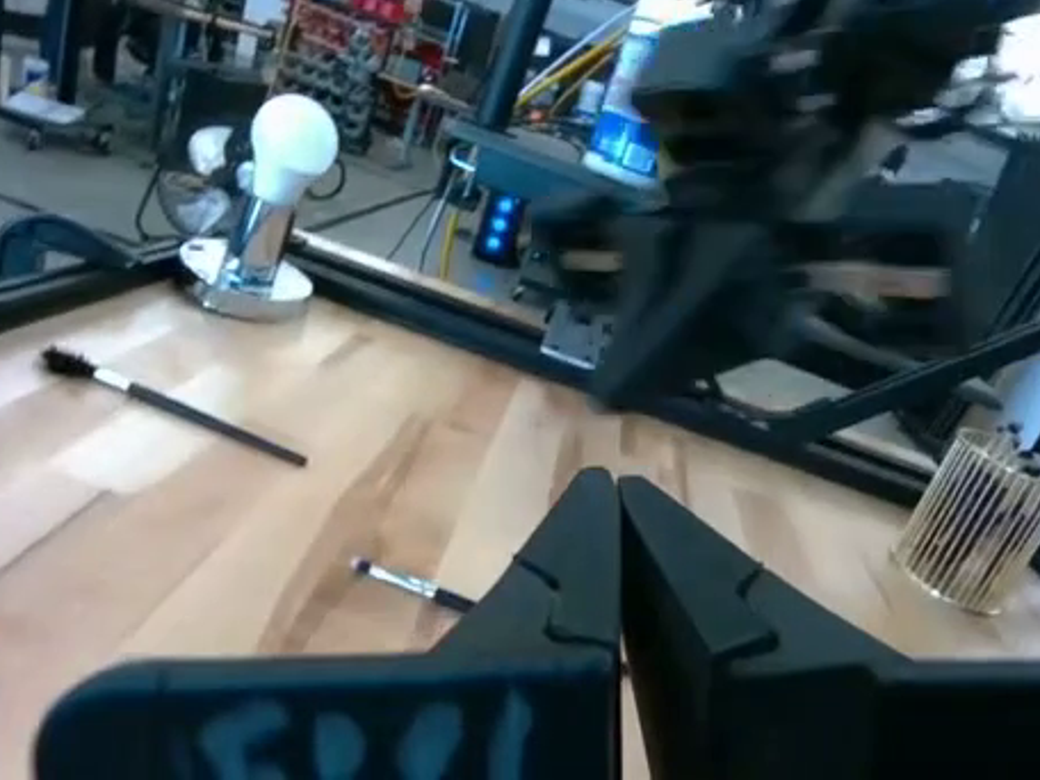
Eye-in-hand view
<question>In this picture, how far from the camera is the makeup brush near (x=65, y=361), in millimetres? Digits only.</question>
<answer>385</answer>
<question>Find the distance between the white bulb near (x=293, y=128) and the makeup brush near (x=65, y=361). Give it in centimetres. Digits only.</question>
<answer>21.7</answer>
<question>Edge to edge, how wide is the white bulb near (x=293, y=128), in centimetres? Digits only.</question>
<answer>5.5</answer>
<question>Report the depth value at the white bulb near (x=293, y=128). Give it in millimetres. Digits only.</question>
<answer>506</answer>
